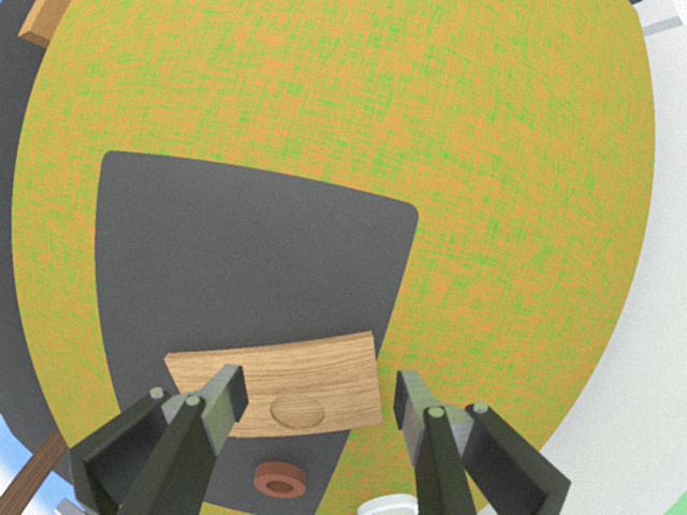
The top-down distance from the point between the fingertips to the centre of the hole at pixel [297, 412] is 110 millimeters.
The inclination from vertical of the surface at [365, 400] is 90 degrees.
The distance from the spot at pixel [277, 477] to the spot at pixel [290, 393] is 127 millimeters.
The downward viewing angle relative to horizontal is 76 degrees.
